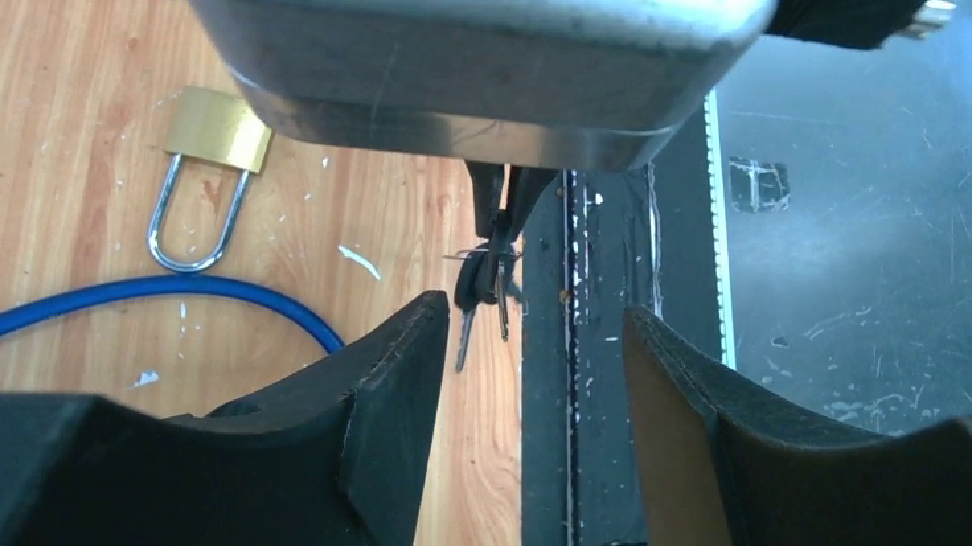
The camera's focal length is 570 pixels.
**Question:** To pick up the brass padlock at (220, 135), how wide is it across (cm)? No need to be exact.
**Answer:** Approximately 5 cm.

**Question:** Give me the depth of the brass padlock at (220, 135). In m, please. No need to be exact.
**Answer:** Roughly 0.35 m.

